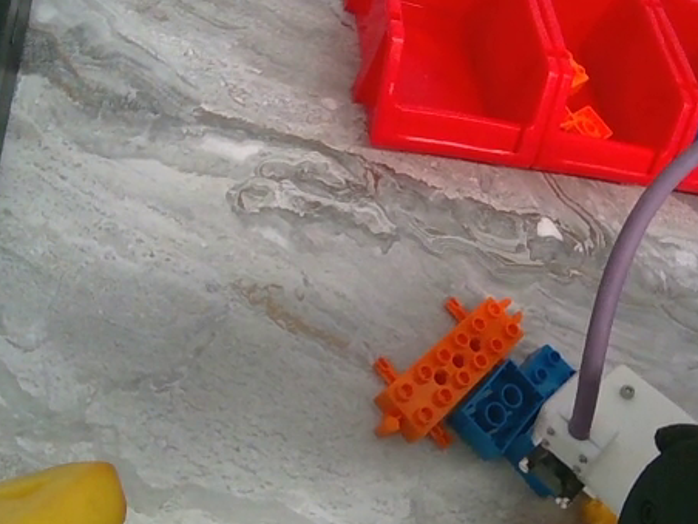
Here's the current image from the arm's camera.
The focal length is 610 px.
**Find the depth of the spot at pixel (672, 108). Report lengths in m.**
around 0.433 metres

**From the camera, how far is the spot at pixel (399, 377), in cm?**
around 32.4 centimetres

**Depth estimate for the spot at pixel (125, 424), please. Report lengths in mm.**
around 291 millimetres

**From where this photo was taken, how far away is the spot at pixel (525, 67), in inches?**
around 16.2 inches

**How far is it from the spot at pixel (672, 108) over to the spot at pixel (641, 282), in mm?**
around 133 millimetres

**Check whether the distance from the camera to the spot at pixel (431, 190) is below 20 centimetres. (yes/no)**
no

